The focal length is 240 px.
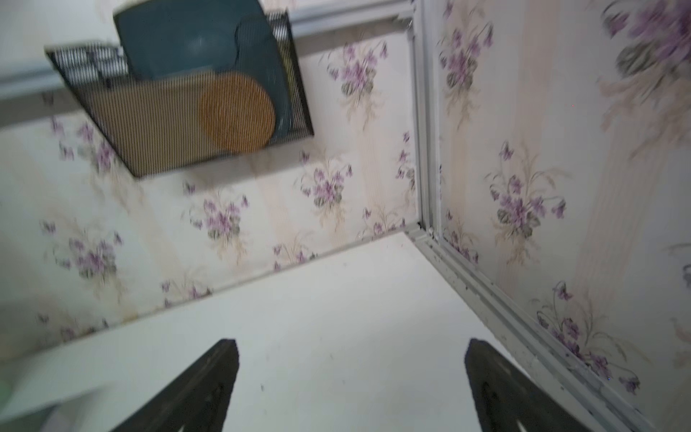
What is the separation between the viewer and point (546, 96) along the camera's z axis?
0.913 feet

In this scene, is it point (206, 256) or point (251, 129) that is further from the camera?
point (206, 256)

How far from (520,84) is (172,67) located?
0.441m

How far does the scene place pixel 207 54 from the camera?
1.027 ft

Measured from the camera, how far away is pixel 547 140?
291 millimetres

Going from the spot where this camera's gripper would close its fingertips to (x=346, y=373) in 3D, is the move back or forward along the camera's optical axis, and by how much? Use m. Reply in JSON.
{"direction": "forward", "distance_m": 0.205}

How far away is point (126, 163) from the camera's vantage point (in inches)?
12.98

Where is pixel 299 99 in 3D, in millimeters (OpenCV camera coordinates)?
(-72, -161, 363)

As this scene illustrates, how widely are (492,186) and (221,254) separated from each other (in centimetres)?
53.0

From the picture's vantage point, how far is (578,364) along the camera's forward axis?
306 mm

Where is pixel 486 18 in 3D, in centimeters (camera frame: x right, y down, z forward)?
(18.7, -24.6, 32.5)

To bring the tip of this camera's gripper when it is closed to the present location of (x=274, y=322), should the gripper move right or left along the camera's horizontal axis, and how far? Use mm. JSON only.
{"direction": "left", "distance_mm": 120}

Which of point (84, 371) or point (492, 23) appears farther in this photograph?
point (84, 371)

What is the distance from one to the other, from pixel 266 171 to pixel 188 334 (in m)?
0.299

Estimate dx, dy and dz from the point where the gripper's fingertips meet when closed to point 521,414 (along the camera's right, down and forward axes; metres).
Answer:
(0.047, 0.001, -0.028)

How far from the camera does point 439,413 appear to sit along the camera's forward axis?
250 millimetres

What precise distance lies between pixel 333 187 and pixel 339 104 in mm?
154

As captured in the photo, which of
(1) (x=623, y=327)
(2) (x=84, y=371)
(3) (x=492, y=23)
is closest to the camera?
(1) (x=623, y=327)

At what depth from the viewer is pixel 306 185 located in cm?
51.2

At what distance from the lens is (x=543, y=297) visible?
1.140 feet

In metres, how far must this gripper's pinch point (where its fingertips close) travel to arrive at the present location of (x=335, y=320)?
0.292

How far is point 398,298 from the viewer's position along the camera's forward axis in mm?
386

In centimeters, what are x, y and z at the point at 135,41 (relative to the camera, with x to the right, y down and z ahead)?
(-25.8, -19.6, 29.3)

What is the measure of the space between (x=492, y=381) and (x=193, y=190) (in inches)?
20.43

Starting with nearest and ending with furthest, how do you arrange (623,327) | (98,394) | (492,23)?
(623,327), (492,23), (98,394)

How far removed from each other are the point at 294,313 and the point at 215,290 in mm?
245
